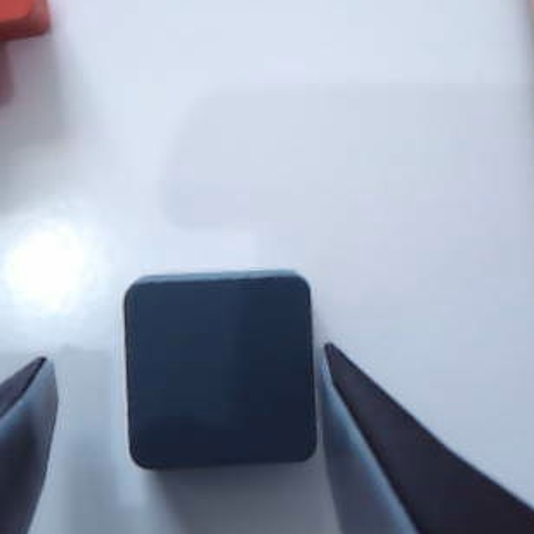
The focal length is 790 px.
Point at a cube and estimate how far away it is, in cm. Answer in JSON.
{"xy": [219, 368], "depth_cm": 14.5}
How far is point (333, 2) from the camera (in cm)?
15.5
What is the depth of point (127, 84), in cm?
15.7
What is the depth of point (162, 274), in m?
0.16
